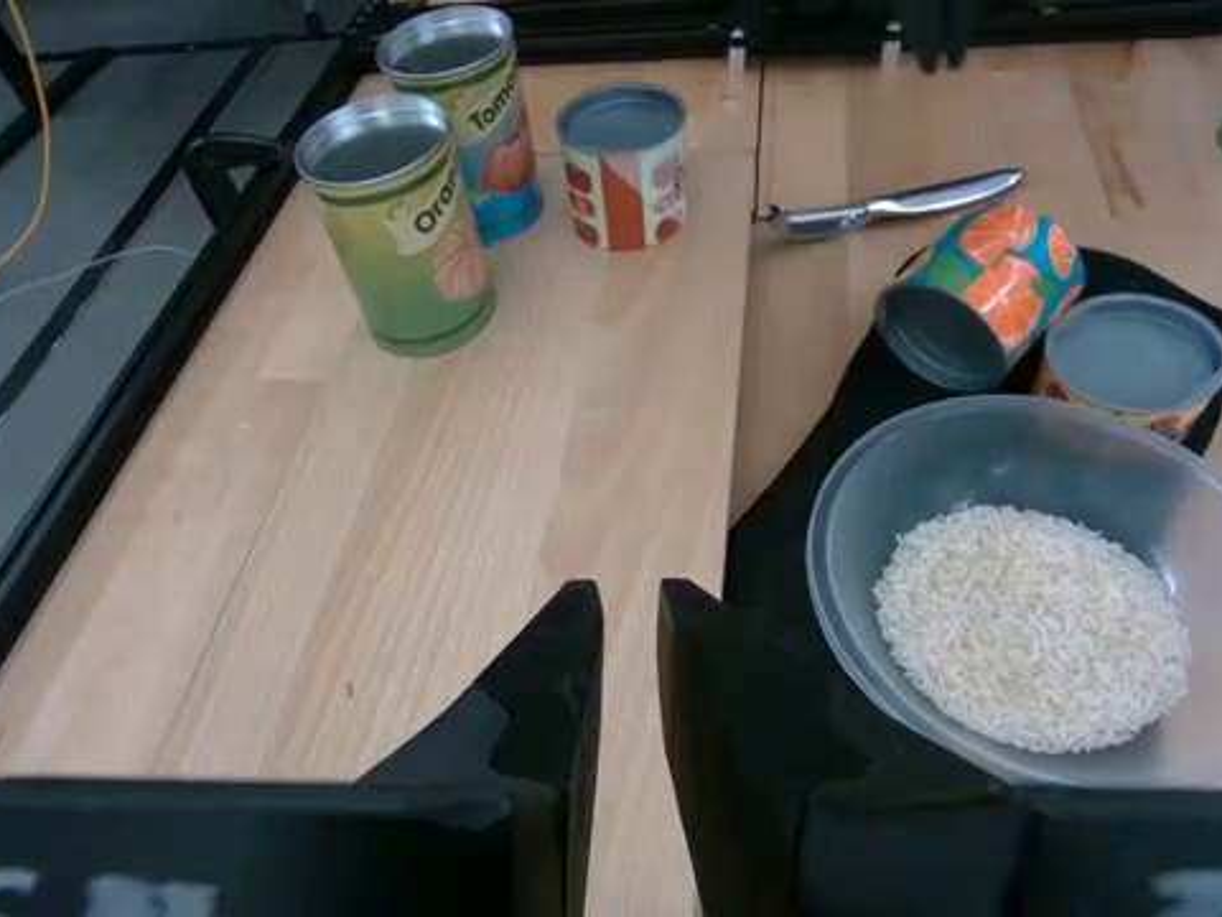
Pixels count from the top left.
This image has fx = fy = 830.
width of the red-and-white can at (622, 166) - 5.8 centimetres
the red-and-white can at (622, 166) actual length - 8.2 centimetres
